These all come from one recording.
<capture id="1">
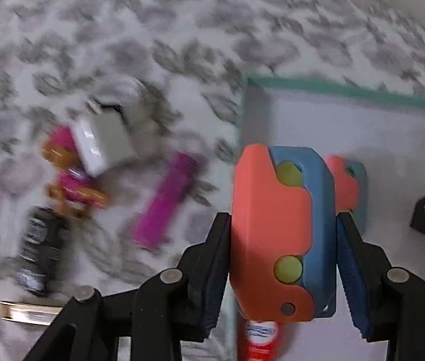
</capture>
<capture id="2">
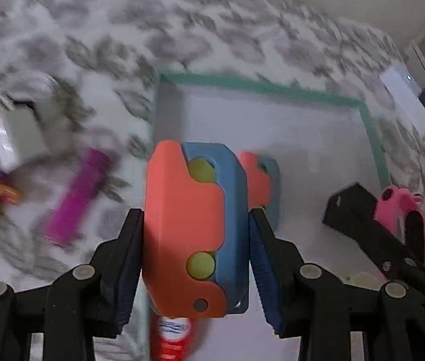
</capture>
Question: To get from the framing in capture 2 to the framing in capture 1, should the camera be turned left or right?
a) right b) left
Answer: b) left

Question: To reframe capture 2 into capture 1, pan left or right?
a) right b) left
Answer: b) left

